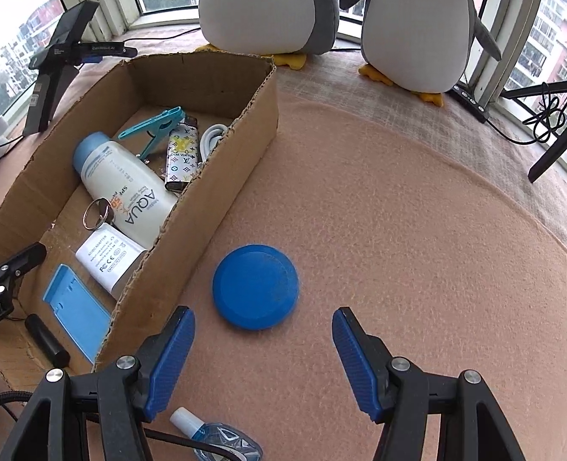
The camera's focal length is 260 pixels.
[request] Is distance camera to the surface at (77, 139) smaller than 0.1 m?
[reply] No
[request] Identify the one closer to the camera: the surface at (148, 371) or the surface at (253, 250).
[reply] The surface at (148, 371)
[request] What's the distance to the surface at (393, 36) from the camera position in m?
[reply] 0.195 m
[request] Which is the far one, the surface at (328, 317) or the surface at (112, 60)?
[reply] The surface at (112, 60)
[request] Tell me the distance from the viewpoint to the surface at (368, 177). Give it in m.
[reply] 0.191 m
